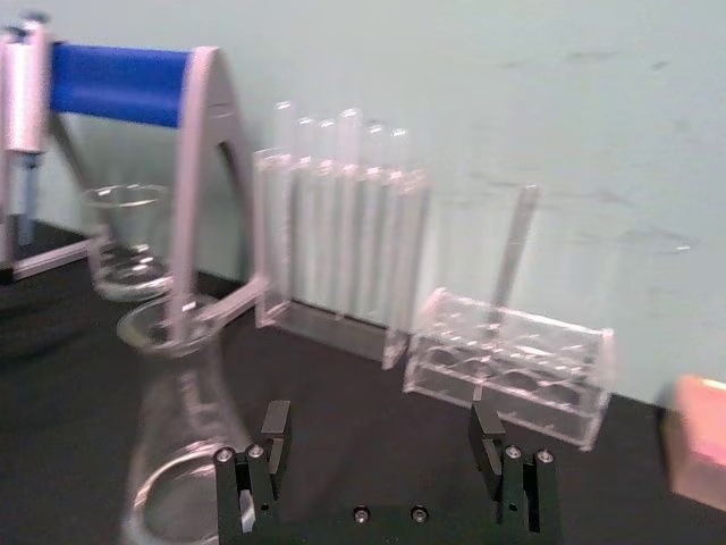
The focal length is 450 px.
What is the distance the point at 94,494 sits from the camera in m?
0.287

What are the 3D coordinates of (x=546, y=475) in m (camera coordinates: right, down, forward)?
(0.055, 0.060, 0.131)

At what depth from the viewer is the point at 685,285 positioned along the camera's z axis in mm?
359

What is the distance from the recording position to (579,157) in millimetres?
360

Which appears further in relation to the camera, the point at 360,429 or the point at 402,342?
the point at 402,342

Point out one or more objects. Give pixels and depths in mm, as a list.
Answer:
- flask [182, 433]: 228 mm

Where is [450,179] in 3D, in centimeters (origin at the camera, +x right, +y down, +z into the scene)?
(8.4, -8.6, 41.5)

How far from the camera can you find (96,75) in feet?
1.424

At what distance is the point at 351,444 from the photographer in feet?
1.127

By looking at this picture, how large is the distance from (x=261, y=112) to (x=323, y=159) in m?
0.123

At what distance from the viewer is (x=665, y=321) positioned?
375mm

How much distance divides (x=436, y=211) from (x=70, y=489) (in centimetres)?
36.1

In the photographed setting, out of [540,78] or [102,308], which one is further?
[102,308]

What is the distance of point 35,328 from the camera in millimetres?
451

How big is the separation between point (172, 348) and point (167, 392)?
0.031 metres

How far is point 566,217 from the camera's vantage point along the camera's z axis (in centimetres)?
38.1

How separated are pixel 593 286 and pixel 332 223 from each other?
26.0cm
